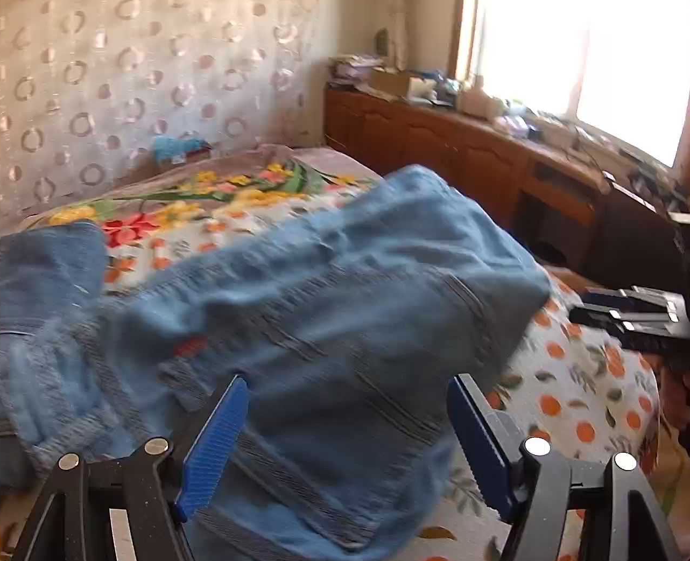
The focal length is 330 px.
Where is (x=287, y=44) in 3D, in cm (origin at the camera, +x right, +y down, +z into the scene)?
(-35.0, -144.4, 163.7)

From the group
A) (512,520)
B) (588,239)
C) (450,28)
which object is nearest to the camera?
(512,520)

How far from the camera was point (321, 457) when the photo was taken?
15.0cm

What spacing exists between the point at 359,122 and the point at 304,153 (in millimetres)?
630

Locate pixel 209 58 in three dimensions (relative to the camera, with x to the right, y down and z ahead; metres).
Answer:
(-0.757, -1.262, 1.462)

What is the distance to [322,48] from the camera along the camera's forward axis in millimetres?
1775

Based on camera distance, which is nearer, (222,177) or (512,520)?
(512,520)

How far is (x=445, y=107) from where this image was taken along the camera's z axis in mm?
1599

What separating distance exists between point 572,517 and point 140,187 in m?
1.41

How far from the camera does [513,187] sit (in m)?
1.25

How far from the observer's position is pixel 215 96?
1620 mm

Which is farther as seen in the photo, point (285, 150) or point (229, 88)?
point (229, 88)

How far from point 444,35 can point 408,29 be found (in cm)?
25.7

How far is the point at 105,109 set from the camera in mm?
1262

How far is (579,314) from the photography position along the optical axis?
0.21 meters

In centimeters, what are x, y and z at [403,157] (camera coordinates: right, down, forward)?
(31.3, -66.1, 168.4)

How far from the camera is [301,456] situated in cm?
15.0

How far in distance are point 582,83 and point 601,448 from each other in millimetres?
1751

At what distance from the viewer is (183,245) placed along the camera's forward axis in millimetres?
338

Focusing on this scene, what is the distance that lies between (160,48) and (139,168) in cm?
70.9

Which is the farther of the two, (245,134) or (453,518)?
(245,134)

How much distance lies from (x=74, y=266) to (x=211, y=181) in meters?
0.98

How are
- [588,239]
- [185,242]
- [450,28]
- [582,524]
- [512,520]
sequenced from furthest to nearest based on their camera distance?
[450,28] > [588,239] > [185,242] > [582,524] > [512,520]
